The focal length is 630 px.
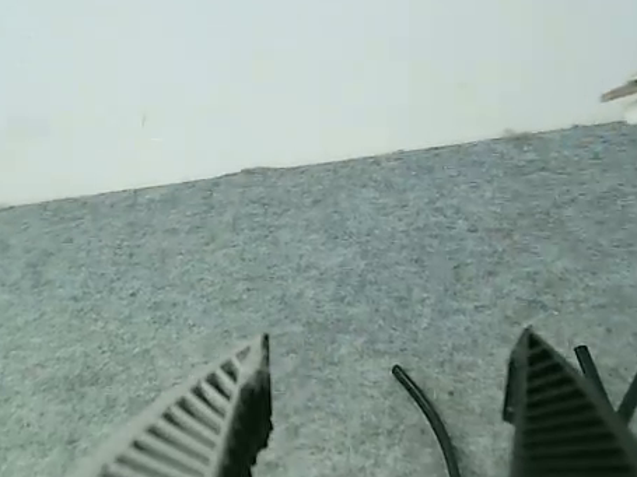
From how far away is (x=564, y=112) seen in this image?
43.1 centimetres

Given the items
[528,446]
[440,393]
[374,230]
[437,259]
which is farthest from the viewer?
[374,230]

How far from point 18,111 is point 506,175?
0.33m

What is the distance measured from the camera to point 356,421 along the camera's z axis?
26.9cm

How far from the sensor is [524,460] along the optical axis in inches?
3.60

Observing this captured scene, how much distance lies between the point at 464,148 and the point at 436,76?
55mm

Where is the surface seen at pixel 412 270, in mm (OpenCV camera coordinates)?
(51, 18, 343)

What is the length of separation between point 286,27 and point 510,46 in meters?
0.14

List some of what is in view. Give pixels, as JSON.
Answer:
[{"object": "black cord", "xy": [441, 434]}]

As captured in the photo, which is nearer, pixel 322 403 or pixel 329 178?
pixel 322 403

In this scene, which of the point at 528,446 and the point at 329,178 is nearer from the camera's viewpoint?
the point at 528,446

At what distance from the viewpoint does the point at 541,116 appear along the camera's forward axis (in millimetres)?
434

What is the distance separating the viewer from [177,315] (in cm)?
34.6

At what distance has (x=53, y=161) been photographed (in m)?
0.46

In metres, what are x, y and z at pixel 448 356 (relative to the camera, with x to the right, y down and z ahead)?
(0.060, 0.054, 0.289)

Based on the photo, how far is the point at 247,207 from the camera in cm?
42.4

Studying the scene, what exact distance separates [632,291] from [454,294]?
0.277ft

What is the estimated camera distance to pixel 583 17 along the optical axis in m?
0.40
